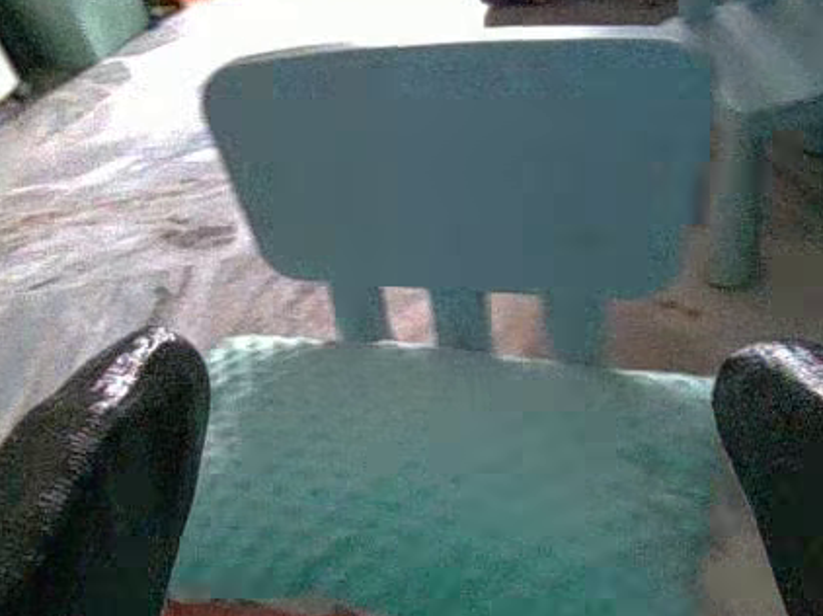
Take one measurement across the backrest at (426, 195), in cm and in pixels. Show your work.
Physical size ≈ 35.2 cm
Endpoints: (238, 195), (693, 195)
Apparent size = 693 − 238 = 455 px
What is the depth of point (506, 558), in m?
0.454
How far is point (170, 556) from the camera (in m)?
0.089
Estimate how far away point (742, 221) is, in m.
1.124
